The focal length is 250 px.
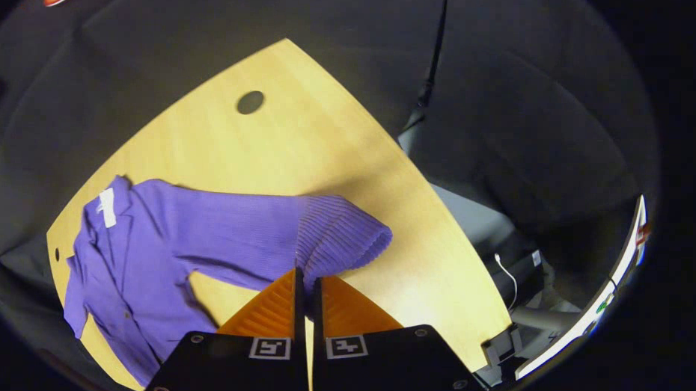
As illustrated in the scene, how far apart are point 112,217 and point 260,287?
0.37 metres

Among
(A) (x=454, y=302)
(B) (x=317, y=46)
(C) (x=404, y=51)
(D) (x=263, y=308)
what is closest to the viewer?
(D) (x=263, y=308)

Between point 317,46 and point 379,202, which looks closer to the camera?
point 379,202

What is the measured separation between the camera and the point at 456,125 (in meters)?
0.80

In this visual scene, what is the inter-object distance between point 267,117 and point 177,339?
42.4cm

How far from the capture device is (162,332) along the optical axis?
226 millimetres

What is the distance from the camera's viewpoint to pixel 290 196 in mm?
300

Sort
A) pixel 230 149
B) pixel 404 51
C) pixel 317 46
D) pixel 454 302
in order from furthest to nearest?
1. pixel 404 51
2. pixel 317 46
3. pixel 230 149
4. pixel 454 302

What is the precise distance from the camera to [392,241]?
27.5cm

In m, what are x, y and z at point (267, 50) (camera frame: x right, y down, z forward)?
(-0.152, -0.342, 0.396)

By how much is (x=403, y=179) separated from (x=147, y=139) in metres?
0.50

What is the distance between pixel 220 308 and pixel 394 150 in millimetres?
335

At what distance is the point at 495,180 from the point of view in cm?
82.2

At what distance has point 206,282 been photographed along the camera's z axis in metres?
0.28

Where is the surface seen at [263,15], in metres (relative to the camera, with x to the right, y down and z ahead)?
(-0.128, -0.361, 0.292)

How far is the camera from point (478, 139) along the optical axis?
0.75 meters

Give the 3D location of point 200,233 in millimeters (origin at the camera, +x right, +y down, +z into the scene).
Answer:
(-207, 68, 297)

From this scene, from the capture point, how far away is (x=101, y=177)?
35.4cm

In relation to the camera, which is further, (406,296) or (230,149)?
(230,149)

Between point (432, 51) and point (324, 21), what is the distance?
369 mm

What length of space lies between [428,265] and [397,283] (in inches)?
1.68

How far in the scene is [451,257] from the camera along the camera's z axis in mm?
264

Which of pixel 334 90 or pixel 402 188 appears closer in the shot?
pixel 402 188
